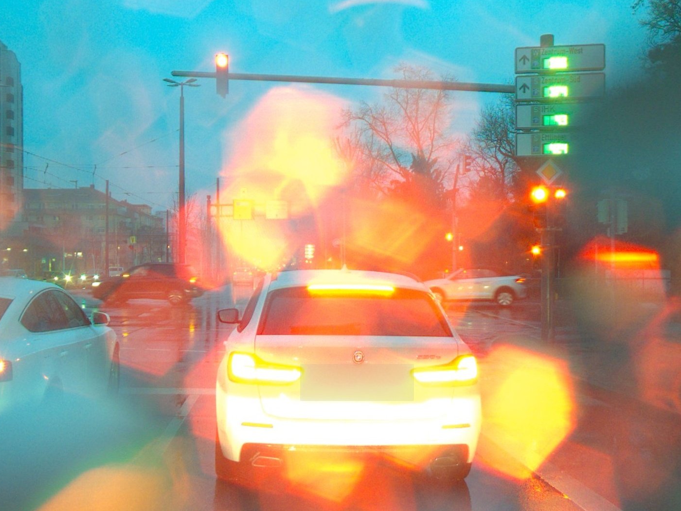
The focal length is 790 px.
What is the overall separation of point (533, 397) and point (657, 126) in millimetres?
12784

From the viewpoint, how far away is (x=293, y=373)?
192 inches

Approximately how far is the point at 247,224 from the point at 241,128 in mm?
7988

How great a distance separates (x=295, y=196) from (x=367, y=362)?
64.8 metres

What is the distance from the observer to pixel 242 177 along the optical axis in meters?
68.9

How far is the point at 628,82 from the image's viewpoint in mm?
16195

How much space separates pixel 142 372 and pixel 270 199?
57709 millimetres

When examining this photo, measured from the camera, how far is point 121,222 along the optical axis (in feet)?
156

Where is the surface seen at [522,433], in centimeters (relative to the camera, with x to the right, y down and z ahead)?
(110, 103, 482)

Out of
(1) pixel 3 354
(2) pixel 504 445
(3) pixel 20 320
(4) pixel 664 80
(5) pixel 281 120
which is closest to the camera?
(2) pixel 504 445

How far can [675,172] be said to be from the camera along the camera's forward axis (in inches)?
634

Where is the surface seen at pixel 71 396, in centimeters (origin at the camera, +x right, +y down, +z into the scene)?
(-215, 108, 617)

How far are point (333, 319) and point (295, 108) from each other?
64.7 metres

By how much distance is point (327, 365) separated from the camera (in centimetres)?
485

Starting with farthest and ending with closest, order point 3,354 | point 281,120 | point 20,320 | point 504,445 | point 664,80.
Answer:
point 281,120 > point 664,80 > point 20,320 > point 3,354 > point 504,445

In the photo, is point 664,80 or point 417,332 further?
point 664,80

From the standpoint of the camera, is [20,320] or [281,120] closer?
[20,320]

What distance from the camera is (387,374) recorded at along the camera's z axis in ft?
16.0

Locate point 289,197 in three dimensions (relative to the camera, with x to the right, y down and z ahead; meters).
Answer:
(-4.50, -4.88, 69.19)

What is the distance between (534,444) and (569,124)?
41.7 feet

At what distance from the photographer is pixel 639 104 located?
53.1ft

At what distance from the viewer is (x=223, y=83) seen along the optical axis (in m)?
17.1
